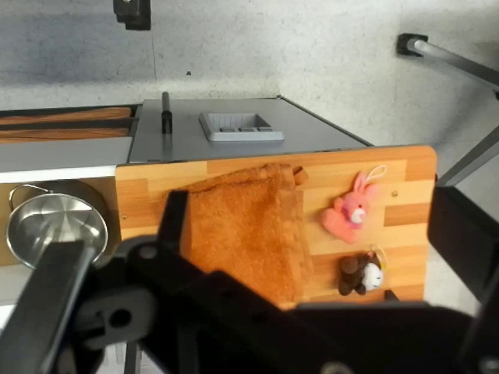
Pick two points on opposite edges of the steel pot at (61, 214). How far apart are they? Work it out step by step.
Physical size ≈ 11.8 cm
Edge pixels: (6, 226), (106, 220)
Size in the image = √((106 - 6)² + (226 - 220)²) = 100 px
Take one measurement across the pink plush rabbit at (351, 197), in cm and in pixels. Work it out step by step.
Physical size ≈ 8.6 cm
Edge pixels: (335, 235), (363, 172)
Size in the image = √((363 - 335)² + (235 - 172)²) = 69 px
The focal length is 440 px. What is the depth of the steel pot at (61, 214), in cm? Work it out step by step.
Distance = focal length × physical size / size in the image = 440 × 11.8 / 100 = 51.9 cm
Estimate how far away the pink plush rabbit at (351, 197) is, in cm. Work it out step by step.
Distance = focal length × physical size / size in the image = 440 × 8.6 / 69 = 54.8 cm
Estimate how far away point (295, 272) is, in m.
0.54
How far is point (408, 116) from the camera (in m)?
1.16
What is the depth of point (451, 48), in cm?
112.2
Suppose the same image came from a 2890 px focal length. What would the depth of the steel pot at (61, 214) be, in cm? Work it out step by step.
Distance = focal length × physical size / size in the image = 2890 × 11.8 / 100 = 341.0 cm
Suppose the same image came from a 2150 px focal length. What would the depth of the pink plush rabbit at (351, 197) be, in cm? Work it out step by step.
Distance = focal length × physical size / size in the image = 2150 × 8.6 / 69 = 268.0 cm
